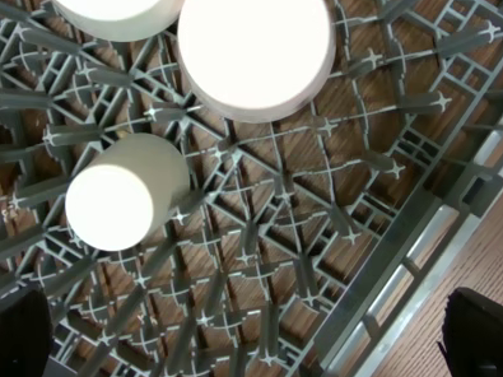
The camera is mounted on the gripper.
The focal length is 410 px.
Operator: gripper aperture needed for the white cup at pixel (126, 190)?
[a] 5.8 cm
[b] 3.1 cm
[c] 1.7 cm
Robot: a
Operator: Depth to the white cup at pixel (126, 190), please.
[a] 3.6 cm
[b] 25.7 cm
[c] 13.4 cm
[d] 6.9 cm
Robot: b
